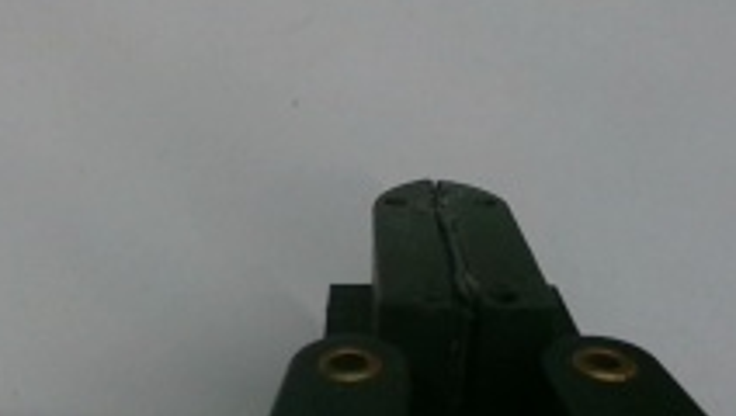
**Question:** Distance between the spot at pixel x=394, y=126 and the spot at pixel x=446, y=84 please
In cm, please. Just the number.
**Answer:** 1.7

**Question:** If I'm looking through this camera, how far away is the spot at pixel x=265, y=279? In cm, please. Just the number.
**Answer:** 12.6

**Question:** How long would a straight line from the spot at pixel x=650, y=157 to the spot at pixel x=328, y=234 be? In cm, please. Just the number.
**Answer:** 7.5

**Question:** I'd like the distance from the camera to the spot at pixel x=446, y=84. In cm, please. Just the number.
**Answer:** 15.8

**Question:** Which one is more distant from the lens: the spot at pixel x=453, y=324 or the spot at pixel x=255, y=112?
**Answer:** spot at pixel x=255, y=112

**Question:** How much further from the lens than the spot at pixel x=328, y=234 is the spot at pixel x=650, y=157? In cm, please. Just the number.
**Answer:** 2.8

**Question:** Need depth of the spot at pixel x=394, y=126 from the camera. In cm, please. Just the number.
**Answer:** 14.9

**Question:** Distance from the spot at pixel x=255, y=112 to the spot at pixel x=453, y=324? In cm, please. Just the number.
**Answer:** 7.9

